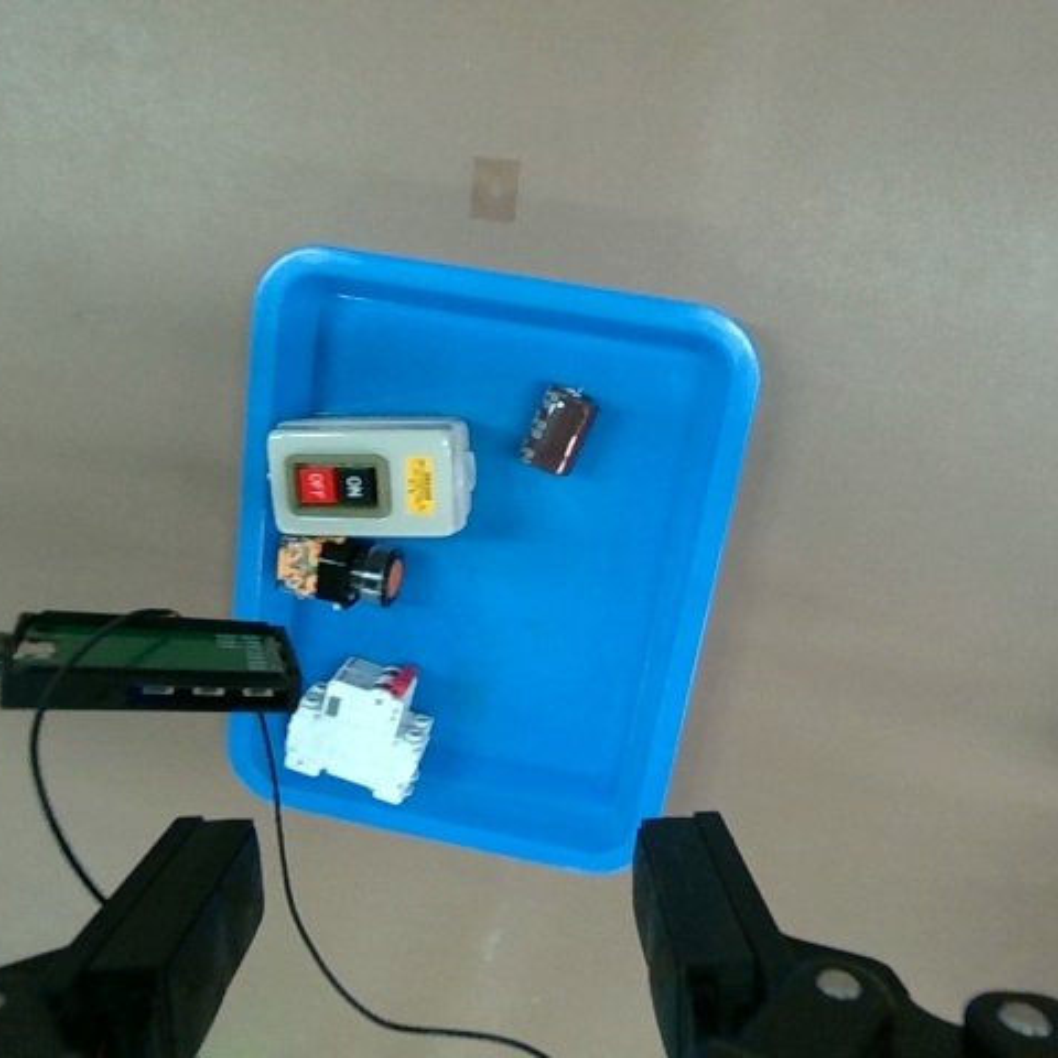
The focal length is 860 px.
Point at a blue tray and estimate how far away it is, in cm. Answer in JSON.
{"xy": [547, 622], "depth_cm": 50.1}
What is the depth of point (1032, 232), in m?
0.408
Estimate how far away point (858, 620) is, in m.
0.474
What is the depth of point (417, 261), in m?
0.433
